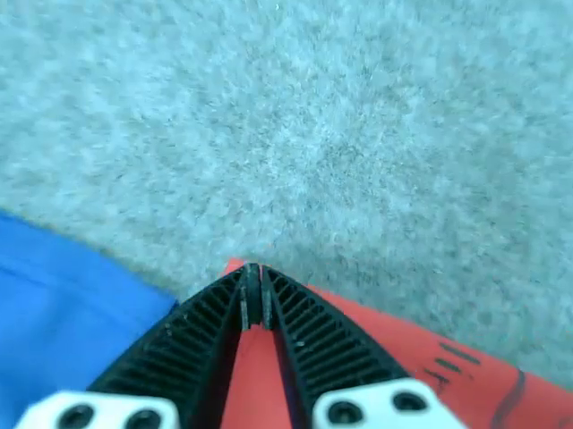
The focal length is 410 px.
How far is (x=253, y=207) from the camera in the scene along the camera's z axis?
0.535 feet

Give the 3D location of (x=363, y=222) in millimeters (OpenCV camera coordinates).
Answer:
(35, 5, 164)

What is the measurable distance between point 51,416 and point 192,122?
0.120 meters

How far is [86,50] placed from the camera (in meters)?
0.168

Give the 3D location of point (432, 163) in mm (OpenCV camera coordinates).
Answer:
(64, -19, 167)

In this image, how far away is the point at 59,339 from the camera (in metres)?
0.152

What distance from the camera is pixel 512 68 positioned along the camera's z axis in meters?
0.174

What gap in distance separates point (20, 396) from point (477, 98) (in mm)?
212

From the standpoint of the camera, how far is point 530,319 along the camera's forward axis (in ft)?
0.537

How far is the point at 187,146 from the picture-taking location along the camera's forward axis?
0.165 m

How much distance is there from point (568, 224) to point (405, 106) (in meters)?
0.083

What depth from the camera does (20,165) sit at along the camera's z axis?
162 millimetres

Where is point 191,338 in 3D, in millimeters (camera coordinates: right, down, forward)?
(-20, 30, 95)

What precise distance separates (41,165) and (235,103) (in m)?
0.081

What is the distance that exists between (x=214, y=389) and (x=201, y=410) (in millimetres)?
10

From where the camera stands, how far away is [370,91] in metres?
0.170

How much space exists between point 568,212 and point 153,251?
0.170m

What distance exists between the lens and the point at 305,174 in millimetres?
165
